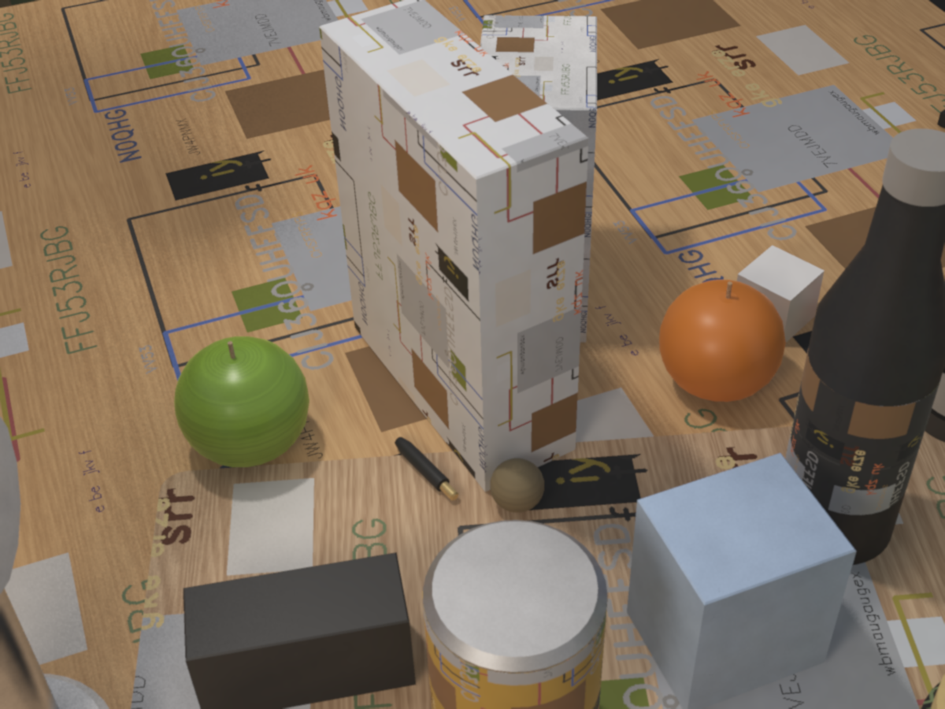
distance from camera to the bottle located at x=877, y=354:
55.8cm
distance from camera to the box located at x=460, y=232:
59.0cm
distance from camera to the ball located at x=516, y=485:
66.5cm
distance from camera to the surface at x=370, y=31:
64.6cm
